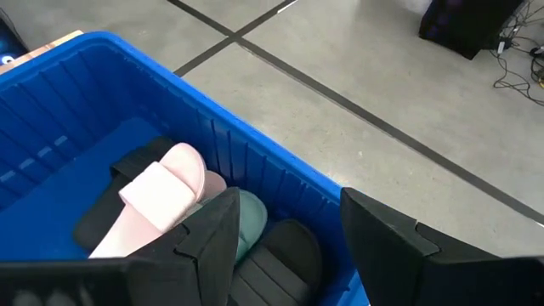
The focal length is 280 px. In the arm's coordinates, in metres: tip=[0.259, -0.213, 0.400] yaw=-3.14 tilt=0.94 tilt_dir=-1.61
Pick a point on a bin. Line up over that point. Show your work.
Bin: at (255, 161)
Where the gripper would land: (268, 288)
Error right in the picture ≈ -0.021 m
Error up in the picture ≈ 0.149 m
Picture right, in the arm's axes = (cos(yaw), sin(yaw)) = (cos(-3.14), sin(-3.14)) = (-1.000, -0.002)
Picture up, in the arm's axes = (-sin(yaw), cos(yaw)) = (0.002, -1.000)
Move = error right × picture right + error up × picture up = -0.021 × (-1.000, -0.002) + 0.149 × (0.002, -1.000) = (0.021, -0.149) m
Goal = tip + move = (0.259, -0.213) + (0.021, -0.149) = (0.280, -0.362) m
Length of the move = √(0.021² + (-0.149)²) = 0.150 m
Lined up before the move (within 0.02 m)? 0.150 ≥ 0.02, so no
